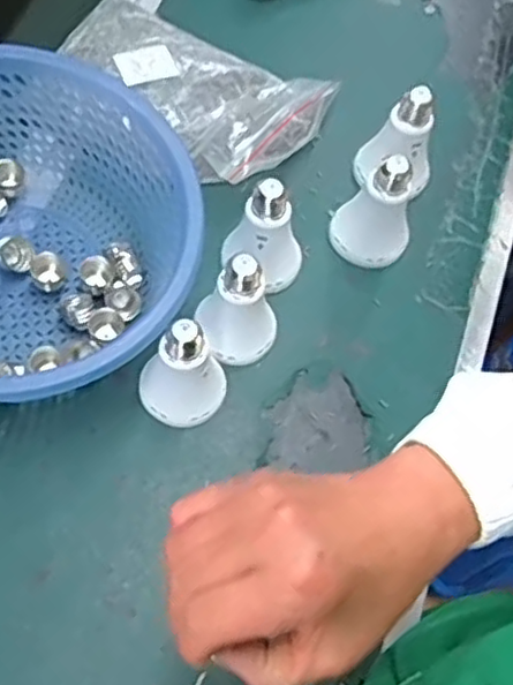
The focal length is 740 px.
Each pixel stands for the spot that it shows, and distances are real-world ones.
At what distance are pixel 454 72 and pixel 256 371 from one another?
0.390 meters

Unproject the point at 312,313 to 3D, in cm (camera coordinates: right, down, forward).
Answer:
(4.4, -2.1, 61.7)

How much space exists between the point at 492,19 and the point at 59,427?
1.986 feet

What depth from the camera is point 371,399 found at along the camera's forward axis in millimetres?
583

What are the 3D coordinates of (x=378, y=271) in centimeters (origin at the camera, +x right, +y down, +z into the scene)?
(10.0, -5.6, 64.1)

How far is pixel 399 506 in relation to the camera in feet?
0.937

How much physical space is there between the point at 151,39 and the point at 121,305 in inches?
10.19

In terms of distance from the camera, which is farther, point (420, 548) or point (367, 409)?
point (367, 409)

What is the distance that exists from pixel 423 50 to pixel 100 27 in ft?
1.035

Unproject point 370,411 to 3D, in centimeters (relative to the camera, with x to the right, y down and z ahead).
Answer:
(8.7, 5.5, 57.9)

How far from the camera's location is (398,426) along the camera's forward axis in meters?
0.573

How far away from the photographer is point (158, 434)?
546mm

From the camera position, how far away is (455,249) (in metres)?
0.660

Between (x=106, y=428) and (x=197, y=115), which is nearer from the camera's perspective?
(x=106, y=428)

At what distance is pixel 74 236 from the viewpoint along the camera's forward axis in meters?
0.623

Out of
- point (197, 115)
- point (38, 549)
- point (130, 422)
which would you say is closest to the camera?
point (38, 549)

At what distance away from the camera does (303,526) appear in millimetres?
258

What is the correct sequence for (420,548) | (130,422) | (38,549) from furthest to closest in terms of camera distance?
(130,422) > (38,549) > (420,548)

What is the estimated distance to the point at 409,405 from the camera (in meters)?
0.584

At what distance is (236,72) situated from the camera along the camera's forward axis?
0.709m

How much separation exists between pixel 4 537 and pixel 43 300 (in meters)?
0.192

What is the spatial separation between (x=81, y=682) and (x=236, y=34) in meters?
0.656

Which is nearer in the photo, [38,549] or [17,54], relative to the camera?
[38,549]
